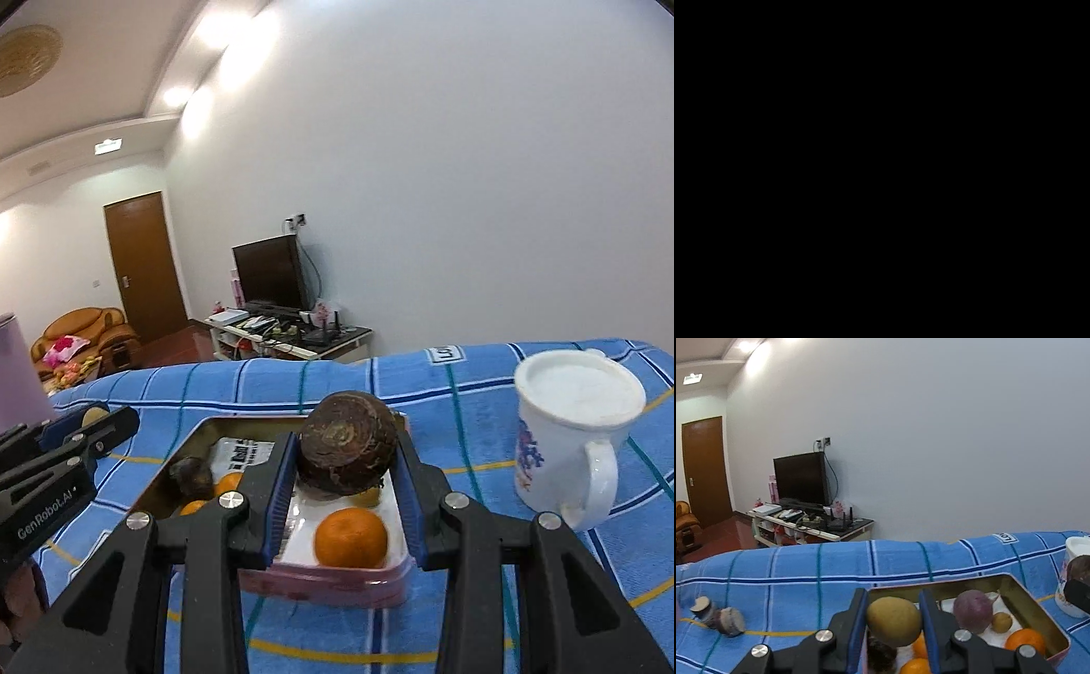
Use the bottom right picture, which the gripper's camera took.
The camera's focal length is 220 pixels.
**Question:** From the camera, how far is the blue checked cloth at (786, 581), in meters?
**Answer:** 0.276 m.

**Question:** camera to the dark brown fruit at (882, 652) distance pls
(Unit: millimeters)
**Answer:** 166 mm.

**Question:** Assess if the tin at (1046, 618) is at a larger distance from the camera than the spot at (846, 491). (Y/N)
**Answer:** N.

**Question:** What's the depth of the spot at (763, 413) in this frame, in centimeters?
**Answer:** 229.0 cm.

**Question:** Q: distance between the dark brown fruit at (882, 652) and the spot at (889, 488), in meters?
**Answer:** 1.359 m.

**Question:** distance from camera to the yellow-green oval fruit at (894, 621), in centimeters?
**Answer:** 9.0 cm.

